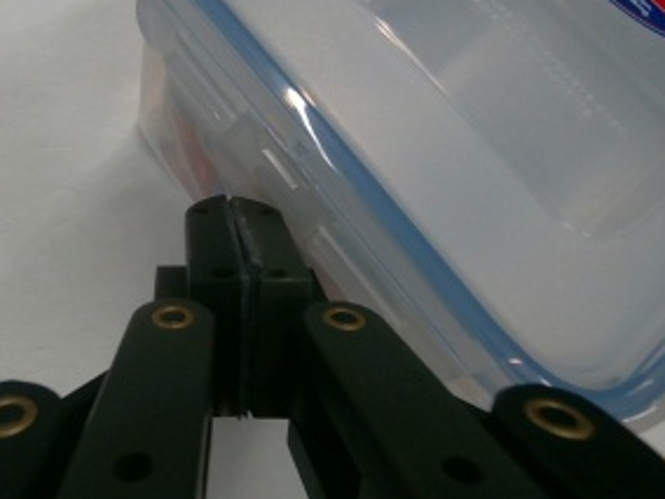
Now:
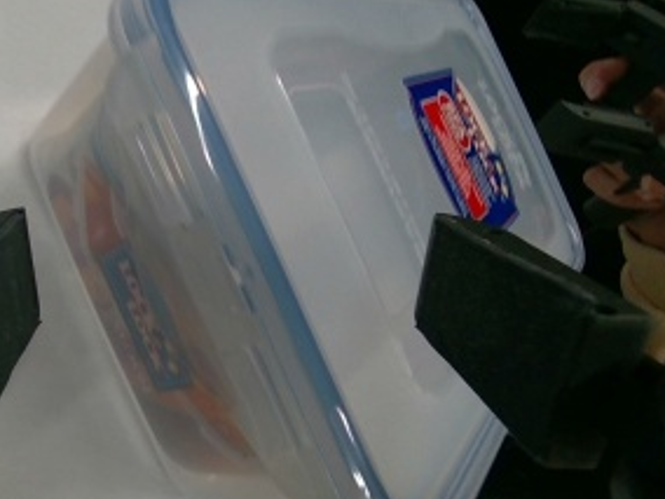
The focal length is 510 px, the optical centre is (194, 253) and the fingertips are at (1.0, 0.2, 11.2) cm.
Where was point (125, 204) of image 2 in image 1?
[201, 133]
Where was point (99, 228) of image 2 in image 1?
[200, 166]
